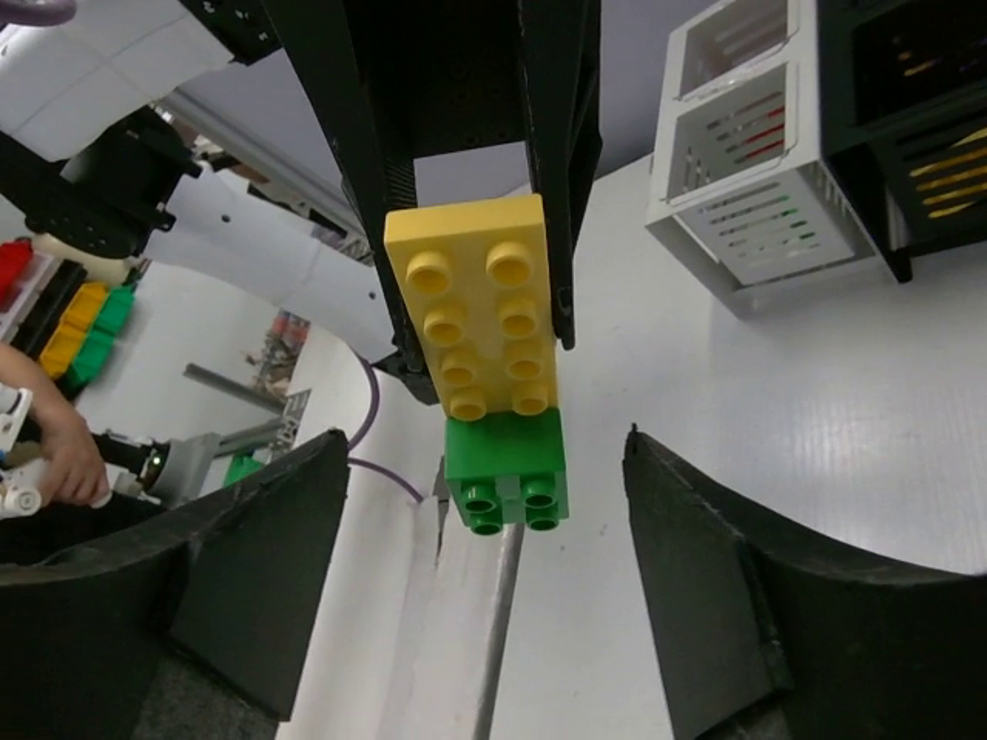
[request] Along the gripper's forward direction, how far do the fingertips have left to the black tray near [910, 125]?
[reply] 7.5 in.
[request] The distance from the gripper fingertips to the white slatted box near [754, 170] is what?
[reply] 10.6 in.
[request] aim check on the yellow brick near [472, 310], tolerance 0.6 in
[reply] No.
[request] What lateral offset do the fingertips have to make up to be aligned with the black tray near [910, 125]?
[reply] Right by 7.7 in.
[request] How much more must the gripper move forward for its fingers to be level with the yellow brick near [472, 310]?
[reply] 0.4 in.
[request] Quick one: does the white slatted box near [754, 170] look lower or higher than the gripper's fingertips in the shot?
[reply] Higher.
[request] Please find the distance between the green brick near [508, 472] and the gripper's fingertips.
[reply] 0.5 in.
